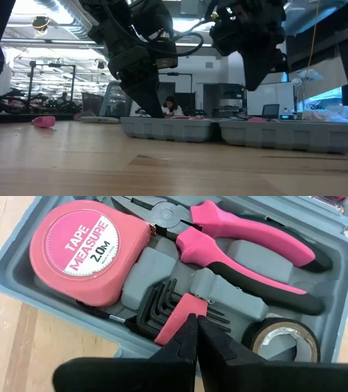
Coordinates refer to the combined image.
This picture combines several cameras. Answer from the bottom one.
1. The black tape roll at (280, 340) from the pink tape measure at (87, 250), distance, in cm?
12.1
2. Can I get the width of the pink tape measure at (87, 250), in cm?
5.5
